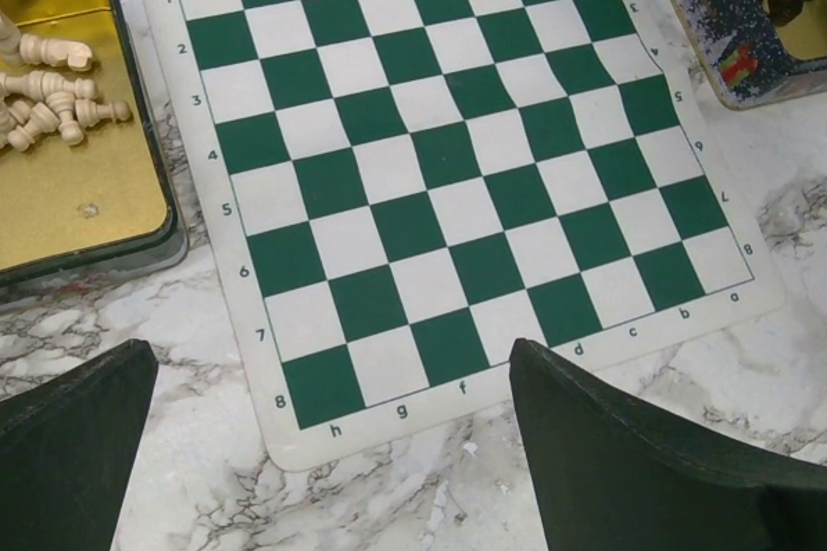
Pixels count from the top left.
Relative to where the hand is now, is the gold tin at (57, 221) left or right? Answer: left
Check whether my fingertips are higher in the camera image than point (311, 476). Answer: yes
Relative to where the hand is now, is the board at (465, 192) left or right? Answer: right
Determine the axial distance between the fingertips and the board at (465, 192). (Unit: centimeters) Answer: 19.3 cm
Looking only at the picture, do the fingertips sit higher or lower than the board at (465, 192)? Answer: lower
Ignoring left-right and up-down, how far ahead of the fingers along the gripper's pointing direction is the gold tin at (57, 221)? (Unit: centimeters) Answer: 15.4 cm
